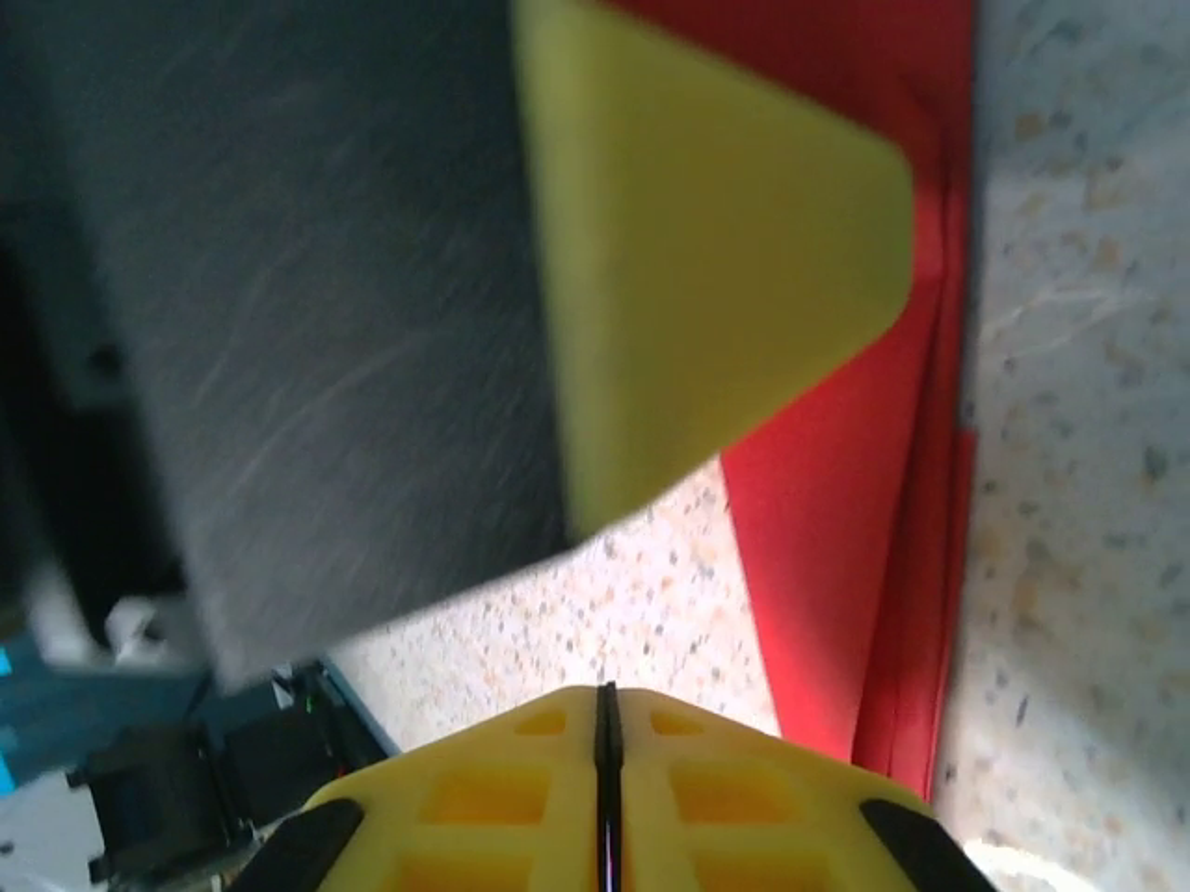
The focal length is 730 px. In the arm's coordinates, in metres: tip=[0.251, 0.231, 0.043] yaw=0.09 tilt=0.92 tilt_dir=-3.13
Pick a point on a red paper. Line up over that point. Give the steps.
Red paper: pixel (848, 487)
Where the gripper would land: (797, 617)
Gap right in the image ≈ 0.006 m
Gap up in the image ≈ 0.025 m
Image right, in the arm's axes = (cos(yaw), sin(yaw)) = (cos(0.09), sin(0.09)) = (0.996, 0.090)
Image up, in the arm's axes = (-sin(yaw), cos(yaw)) = (-0.090, 0.996)
Move = gap right × image right + gap up × image up = 0.006 × (0.996, 0.090) + 0.025 × (-0.090, 0.996) = (0.004, 0.025) m
Target = tip + move = (0.251, 0.231) + (0.004, 0.025) = (0.255, 0.256) m
Length of the move = √(0.004² + 0.025²) = 0.025 m
Lined up before moving (within 0.02 m)? 0.025 ≥ 0.02, so no
